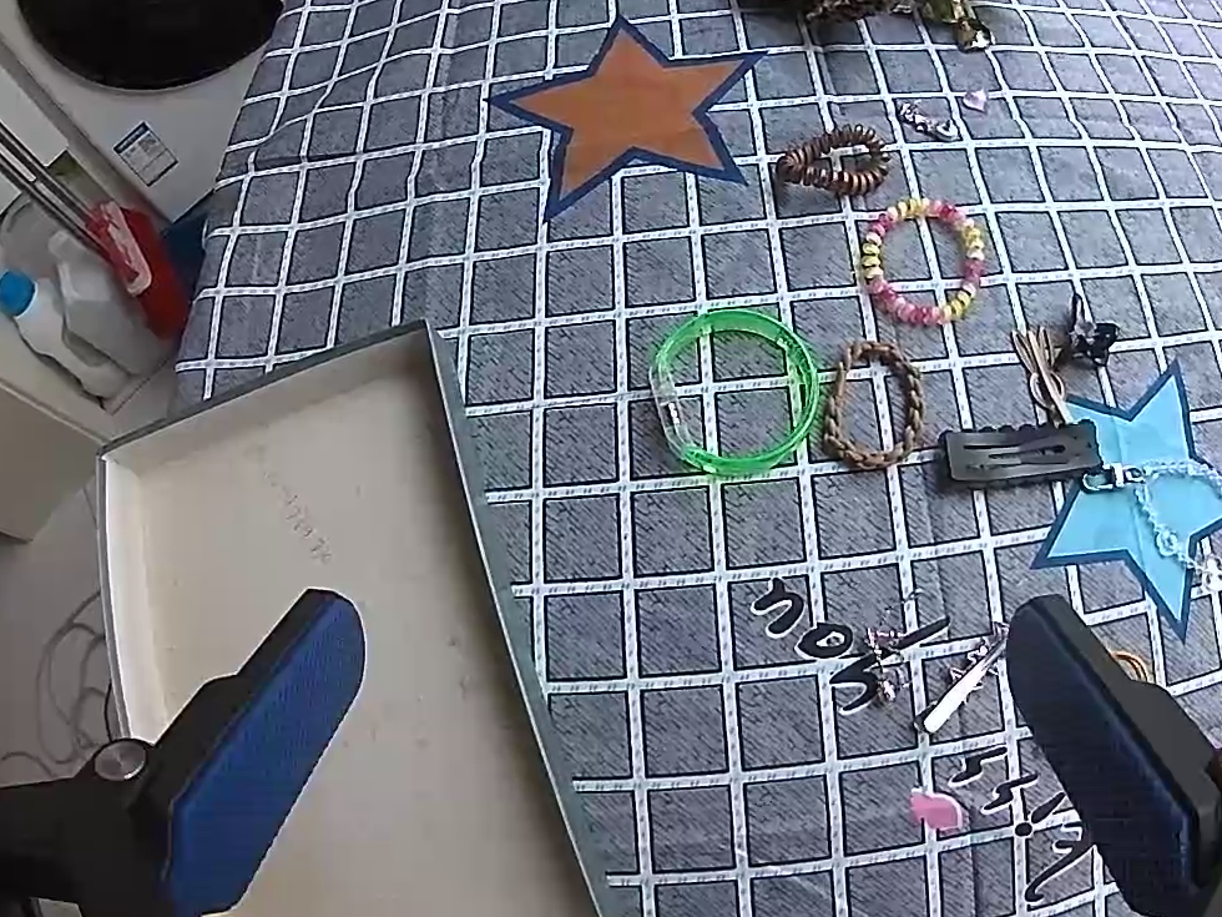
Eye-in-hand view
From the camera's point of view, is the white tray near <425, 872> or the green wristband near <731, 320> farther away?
the green wristband
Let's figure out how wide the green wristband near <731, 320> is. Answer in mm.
76 mm
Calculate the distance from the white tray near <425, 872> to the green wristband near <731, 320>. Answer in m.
0.292 m
